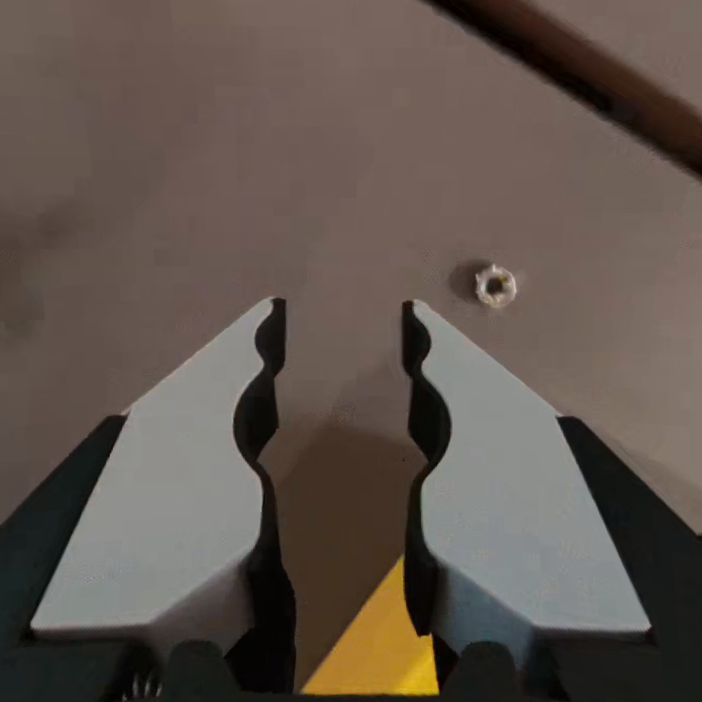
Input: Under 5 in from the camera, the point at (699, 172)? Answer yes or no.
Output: no
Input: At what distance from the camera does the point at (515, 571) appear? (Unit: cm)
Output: 7 cm
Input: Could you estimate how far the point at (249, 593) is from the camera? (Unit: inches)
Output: 3 in
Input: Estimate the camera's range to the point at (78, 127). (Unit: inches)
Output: 10 in
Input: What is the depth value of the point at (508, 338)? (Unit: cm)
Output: 26 cm
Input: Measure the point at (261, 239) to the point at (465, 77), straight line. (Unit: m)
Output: 0.11 m
